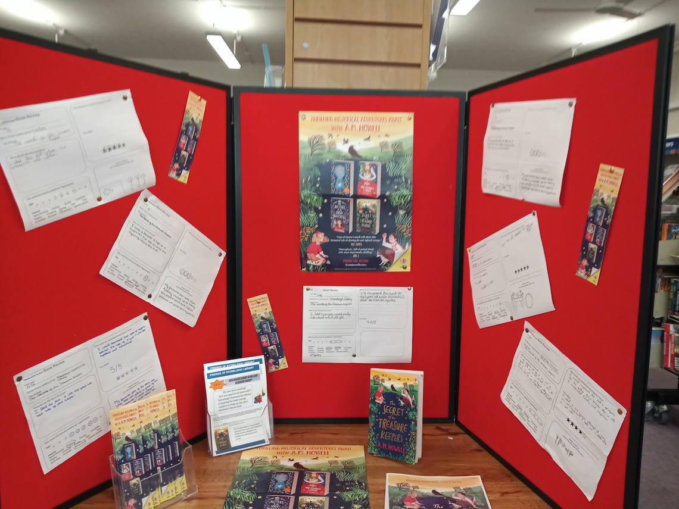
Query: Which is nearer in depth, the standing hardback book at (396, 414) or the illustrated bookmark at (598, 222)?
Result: the illustrated bookmark
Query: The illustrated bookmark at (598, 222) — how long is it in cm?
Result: 21.1 cm
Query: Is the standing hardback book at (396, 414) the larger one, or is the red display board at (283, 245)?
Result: the red display board
